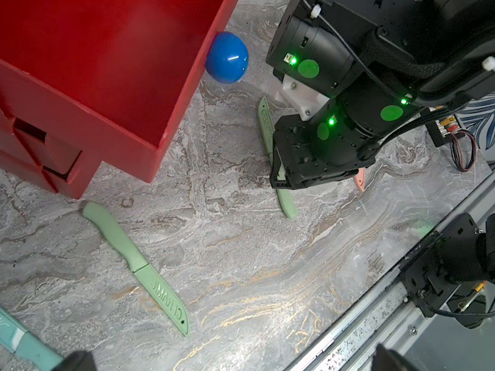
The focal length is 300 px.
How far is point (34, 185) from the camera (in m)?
0.305
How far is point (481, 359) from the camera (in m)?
0.453
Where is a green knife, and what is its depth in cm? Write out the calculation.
Position in the image: (96, 213)
Edge pixels: (86, 202), (188, 324)
Apparent span = √((188 − 86)² + (324 − 202)²) = 159 px
Physical span ≈ 16.4 cm
Distance = focal length × physical span / apparent span = 300 × 16.4 / 159 = 30.9 cm
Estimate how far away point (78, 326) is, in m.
0.294
